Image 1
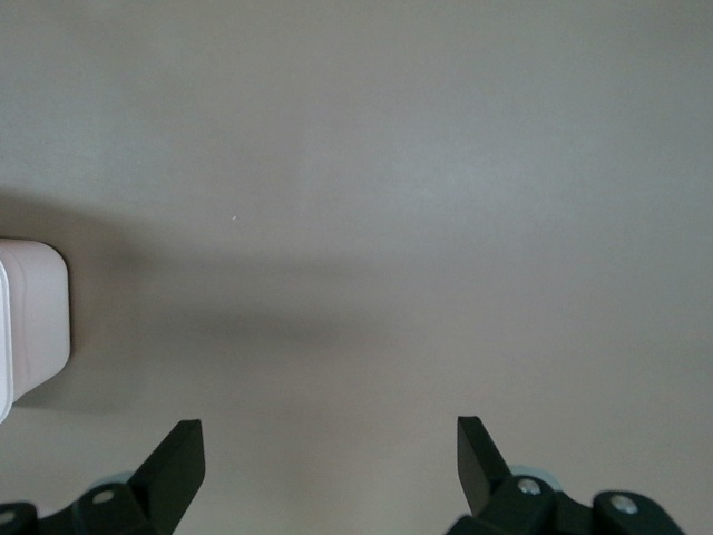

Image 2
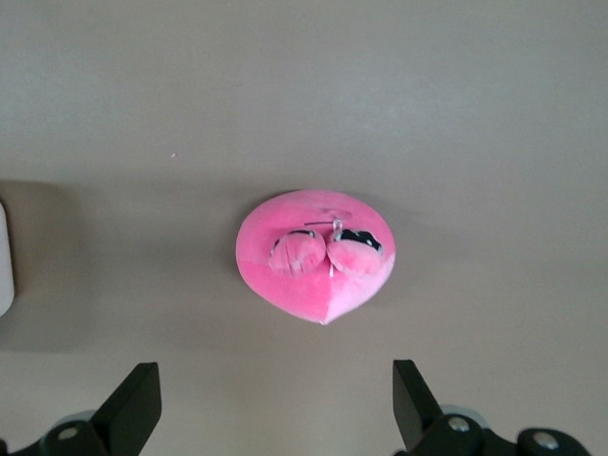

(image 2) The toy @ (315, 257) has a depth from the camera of 37 centimeters.
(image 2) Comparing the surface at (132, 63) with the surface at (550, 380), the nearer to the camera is the surface at (132, 63).
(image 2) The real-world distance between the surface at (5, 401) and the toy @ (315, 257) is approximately 58 centimeters.
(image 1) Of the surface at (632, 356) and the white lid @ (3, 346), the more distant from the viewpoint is the surface at (632, 356).
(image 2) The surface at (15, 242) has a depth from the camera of 55 centimeters.
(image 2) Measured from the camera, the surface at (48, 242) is 55 centimeters away.
